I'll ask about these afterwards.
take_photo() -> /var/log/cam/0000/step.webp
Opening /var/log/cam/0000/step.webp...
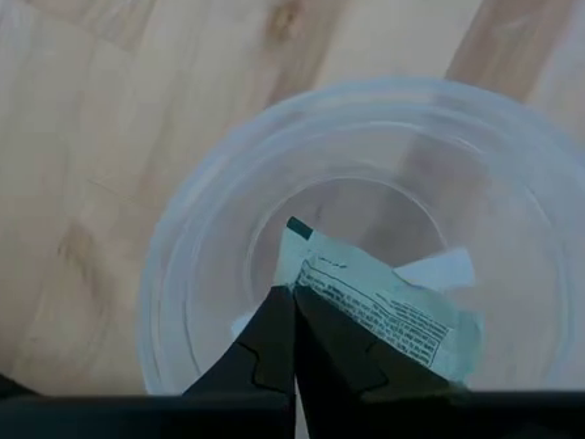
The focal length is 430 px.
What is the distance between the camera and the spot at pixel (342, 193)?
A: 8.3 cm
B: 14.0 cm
B
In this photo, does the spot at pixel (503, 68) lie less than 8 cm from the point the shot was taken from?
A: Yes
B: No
B
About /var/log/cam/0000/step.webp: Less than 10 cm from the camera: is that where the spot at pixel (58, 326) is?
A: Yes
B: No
B
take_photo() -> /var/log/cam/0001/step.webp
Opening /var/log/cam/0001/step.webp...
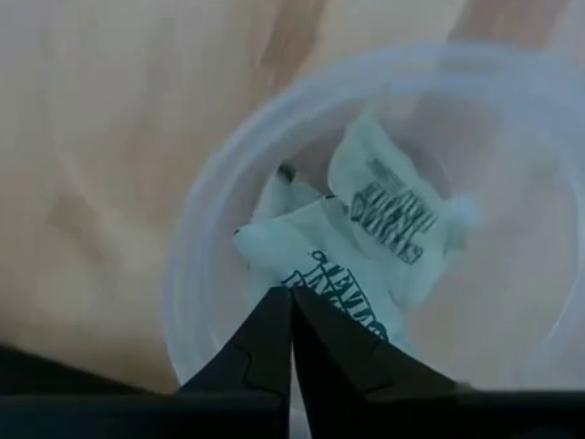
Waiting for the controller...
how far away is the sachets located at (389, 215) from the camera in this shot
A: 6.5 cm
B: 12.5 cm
B
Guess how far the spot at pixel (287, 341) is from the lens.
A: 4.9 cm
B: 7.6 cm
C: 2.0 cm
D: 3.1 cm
B
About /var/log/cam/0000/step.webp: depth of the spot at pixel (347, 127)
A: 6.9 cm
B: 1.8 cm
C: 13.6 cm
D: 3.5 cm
C
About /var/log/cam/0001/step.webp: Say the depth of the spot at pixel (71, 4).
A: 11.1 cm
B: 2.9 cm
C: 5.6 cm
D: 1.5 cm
A
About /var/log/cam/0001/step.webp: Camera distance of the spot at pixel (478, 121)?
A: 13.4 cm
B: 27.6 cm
A
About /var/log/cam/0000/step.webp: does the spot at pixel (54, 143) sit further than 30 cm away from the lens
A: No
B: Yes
A
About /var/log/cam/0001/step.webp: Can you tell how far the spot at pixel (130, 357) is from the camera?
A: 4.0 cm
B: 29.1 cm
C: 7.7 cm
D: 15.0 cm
D
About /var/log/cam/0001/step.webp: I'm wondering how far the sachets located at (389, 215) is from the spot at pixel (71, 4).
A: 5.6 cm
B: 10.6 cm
B
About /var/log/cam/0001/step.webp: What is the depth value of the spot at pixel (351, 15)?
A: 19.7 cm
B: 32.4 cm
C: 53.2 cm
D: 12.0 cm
D
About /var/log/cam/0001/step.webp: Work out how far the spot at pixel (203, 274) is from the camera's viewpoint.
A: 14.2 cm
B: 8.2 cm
A
